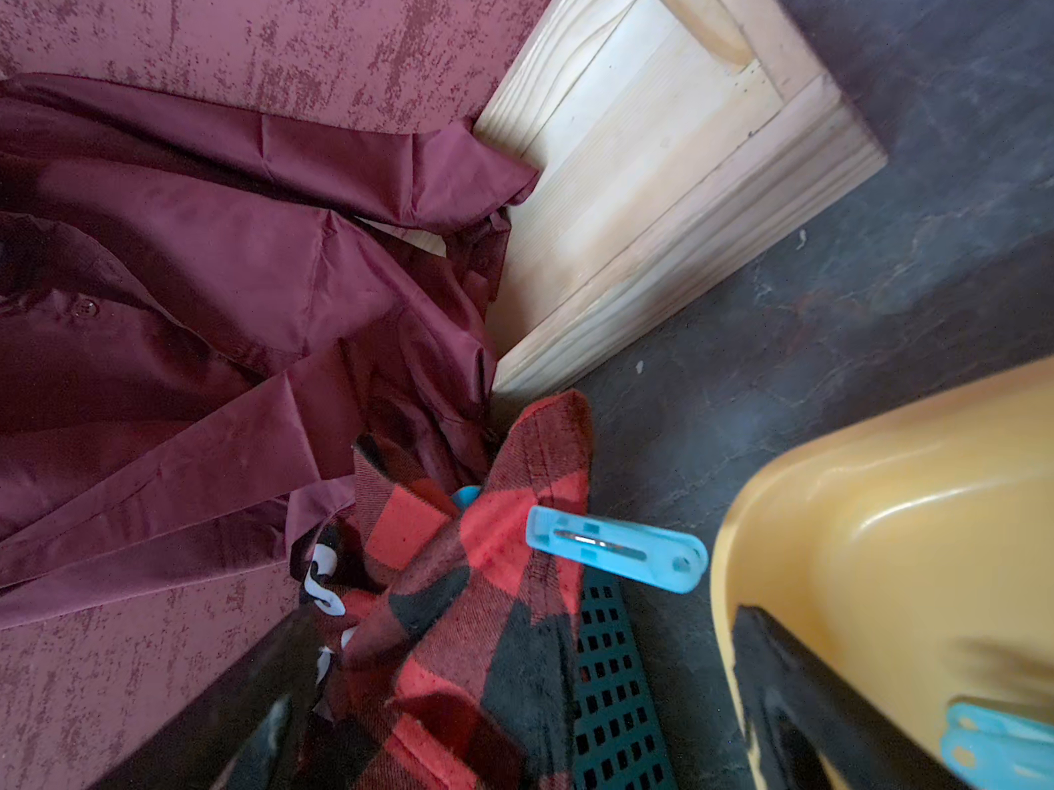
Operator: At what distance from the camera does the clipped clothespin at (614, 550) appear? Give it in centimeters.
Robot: 13.7
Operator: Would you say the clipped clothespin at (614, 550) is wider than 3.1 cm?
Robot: No.
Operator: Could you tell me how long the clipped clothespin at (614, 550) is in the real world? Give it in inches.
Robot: 2.3
